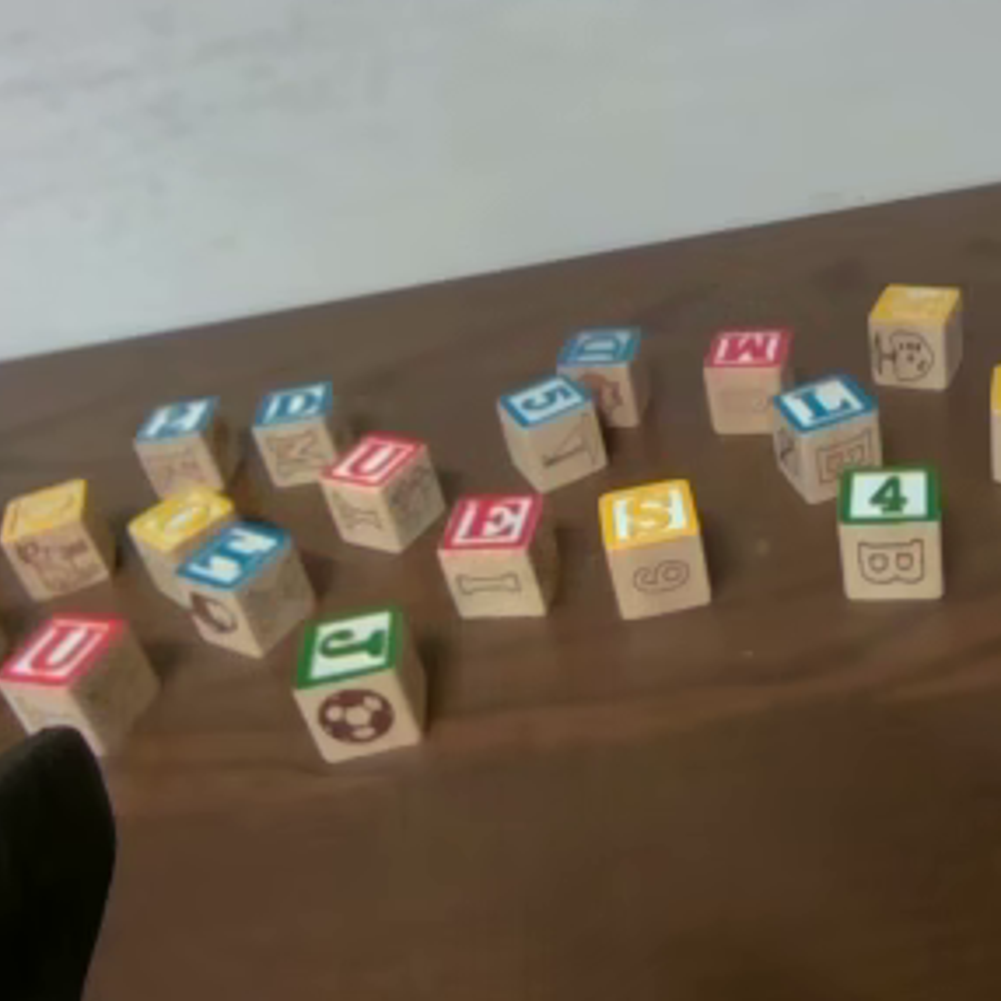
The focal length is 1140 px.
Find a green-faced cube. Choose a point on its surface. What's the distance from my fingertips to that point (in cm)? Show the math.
Where the fingertips would meet: at (654, 821), depth ≈ 9.5 cm
Green-faced cube: at (890, 495), depth ≈ 34.9 cm
Forward = object depth - fingertip depth = 34.9 - 9.5 = 25.4 cm
Right of the fingertips ≈ 7.2 cm
Down from the fingertips ≈ -0.7 cm
Total distance = √(forward² + right² + down²) = √(25.4² + 7.2² + (-0.7)²) = 26.4 cm
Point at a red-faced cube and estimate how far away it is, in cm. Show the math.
Position in the image: (502, 561)
Opposite edges: (493, 499), (501, 614)
Size in the image = √((501 - 493)² + (614 - 499)²) = 115 px
Real size ≈ 3.8 cm
Distance = focal length · real size / size in the image = 1140 · 3.8 / 115 = 37.7 cm
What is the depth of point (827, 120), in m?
0.592
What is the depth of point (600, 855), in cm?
29.2
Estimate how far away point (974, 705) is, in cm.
31.3
